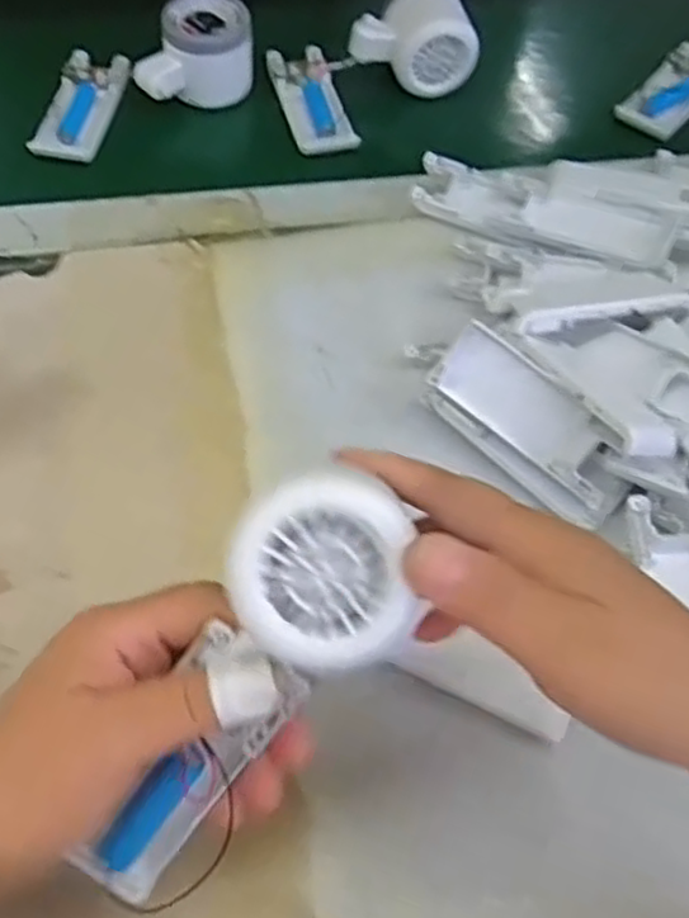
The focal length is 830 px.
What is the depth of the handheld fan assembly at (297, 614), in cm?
26.3
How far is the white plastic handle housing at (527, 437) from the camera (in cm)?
42.1
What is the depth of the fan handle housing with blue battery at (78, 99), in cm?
57.4
